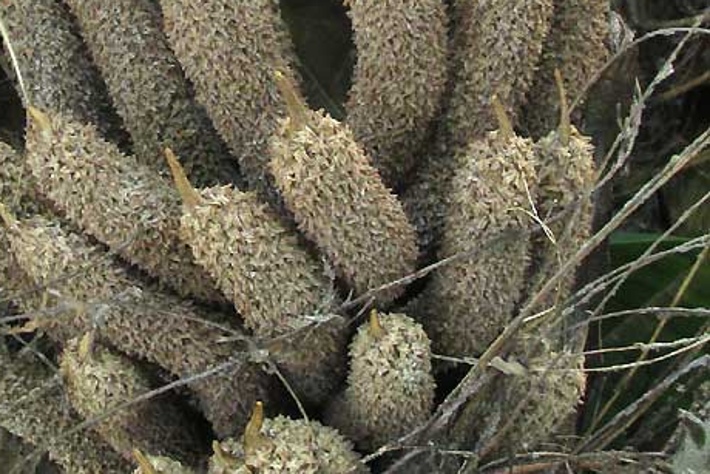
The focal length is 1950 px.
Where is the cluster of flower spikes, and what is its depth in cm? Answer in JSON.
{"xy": [227, 155], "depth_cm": 36.5}
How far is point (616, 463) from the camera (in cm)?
35.6
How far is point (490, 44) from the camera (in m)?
0.345
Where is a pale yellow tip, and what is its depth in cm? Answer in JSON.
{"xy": [181, 179], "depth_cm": 32.8}
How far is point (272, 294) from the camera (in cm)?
33.4
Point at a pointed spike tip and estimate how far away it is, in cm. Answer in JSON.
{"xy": [290, 101], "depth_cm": 32.6}
